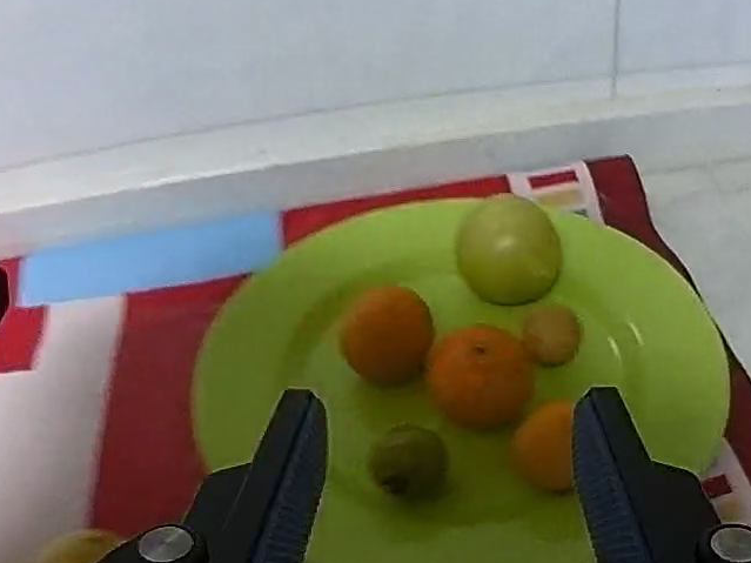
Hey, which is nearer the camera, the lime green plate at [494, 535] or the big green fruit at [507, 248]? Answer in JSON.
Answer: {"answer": "lime green plate"}
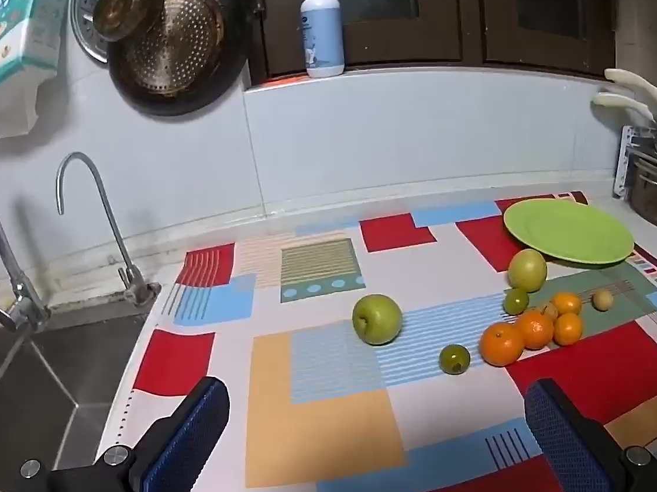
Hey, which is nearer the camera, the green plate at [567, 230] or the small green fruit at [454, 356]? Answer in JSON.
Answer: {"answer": "small green fruit"}
